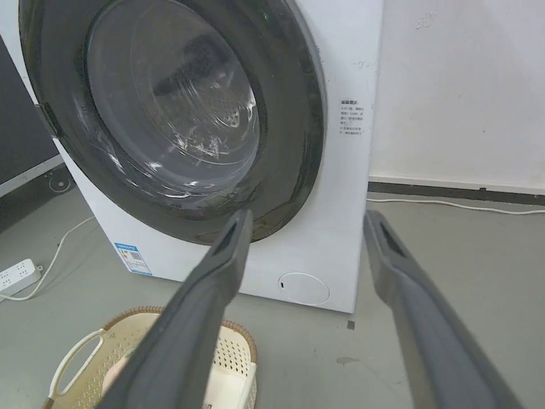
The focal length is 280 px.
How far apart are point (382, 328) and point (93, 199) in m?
0.69

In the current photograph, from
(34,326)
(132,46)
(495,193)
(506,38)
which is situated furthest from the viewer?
(495,193)

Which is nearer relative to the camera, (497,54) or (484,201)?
(497,54)

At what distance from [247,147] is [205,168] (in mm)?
110

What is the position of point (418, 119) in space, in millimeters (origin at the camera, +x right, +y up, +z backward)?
(446, 262, -805)

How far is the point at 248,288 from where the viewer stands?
2.187ft

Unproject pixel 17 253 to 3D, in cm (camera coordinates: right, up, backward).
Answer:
(-85.1, -16.3, -98.3)

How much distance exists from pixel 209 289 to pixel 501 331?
735 mm

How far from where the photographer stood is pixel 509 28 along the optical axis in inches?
23.94

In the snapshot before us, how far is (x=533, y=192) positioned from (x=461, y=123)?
1.136 feet

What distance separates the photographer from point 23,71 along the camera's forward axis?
48.6 cm

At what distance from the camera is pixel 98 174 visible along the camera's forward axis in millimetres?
532

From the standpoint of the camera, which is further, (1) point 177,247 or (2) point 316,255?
(1) point 177,247

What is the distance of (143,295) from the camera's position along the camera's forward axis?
0.76m

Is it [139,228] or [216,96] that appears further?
[139,228]

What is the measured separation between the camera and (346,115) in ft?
1.16

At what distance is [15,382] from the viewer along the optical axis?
61.6 centimetres

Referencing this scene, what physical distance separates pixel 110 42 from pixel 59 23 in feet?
0.21

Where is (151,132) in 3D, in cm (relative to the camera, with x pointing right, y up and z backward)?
(-22.4, 13.5, -54.0)

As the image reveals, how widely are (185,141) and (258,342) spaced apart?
1.463 ft

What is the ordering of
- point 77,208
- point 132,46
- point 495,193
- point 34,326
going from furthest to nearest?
point 77,208 > point 495,193 > point 34,326 > point 132,46

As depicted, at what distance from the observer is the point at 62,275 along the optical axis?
865 mm

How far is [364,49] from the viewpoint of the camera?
0.30 metres
